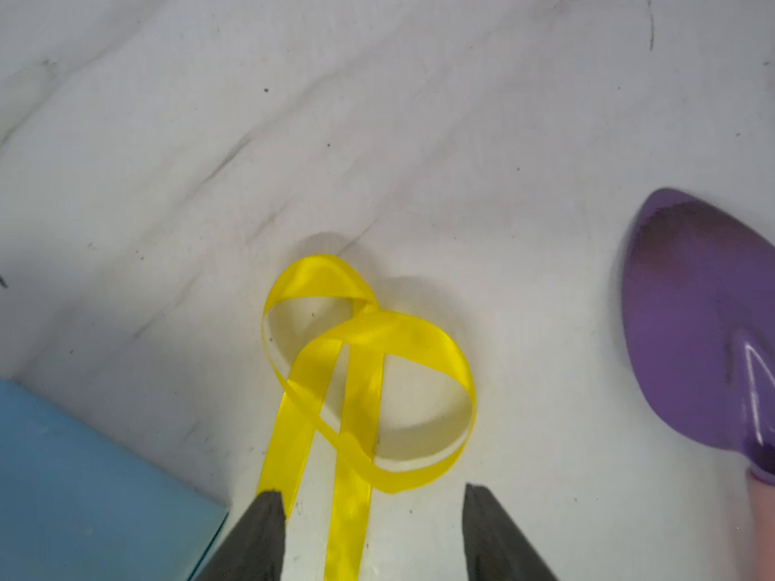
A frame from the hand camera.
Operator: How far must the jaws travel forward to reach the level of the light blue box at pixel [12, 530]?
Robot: 1.4cm
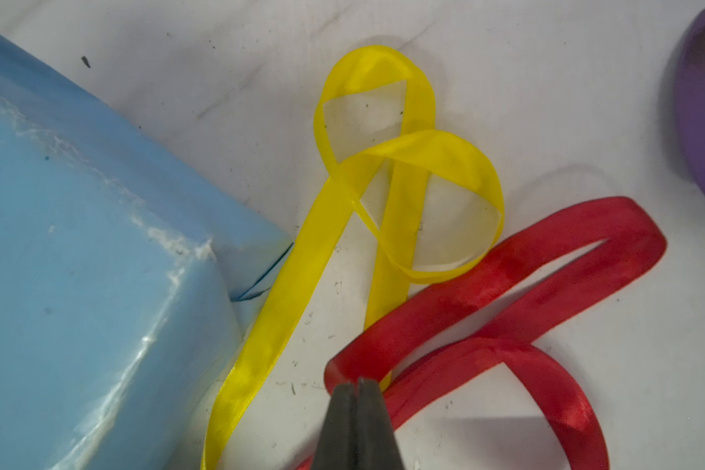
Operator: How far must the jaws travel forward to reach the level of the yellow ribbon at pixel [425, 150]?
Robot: 9.7cm
